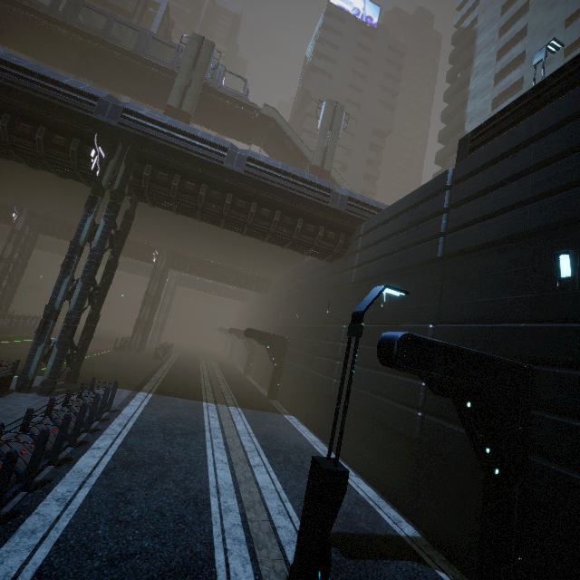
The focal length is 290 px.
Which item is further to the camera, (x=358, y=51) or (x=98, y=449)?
(x=358, y=51)

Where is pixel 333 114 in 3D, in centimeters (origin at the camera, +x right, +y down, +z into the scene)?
(460, -1834, 3033)

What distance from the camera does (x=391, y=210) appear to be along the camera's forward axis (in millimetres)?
13914

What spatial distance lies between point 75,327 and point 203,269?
21.5m

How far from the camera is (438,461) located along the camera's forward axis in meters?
8.27

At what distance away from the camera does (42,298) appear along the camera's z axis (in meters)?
60.8

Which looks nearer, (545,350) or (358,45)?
(545,350)

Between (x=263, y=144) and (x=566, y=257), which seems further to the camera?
(x=263, y=144)

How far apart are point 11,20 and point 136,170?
26.9 meters

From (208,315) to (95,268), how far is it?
58795 mm

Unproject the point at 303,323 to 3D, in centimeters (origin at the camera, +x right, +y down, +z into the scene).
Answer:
(99, 257, 2195)

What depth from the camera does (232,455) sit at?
34.2 ft

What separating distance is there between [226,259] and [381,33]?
2161 inches

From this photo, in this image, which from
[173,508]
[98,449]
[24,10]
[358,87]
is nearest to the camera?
[173,508]

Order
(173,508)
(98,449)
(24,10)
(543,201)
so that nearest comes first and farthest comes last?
(173,508)
(543,201)
(98,449)
(24,10)

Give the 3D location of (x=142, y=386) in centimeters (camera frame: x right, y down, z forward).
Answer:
(-891, 584, 1755)

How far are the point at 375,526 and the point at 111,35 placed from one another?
131 ft

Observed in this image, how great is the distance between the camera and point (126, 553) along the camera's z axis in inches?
205

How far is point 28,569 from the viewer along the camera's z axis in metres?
4.50

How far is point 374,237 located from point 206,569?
1351 centimetres

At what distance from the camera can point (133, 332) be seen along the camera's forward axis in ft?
103

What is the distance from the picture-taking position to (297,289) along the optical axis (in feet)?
83.3

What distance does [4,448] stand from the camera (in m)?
6.37
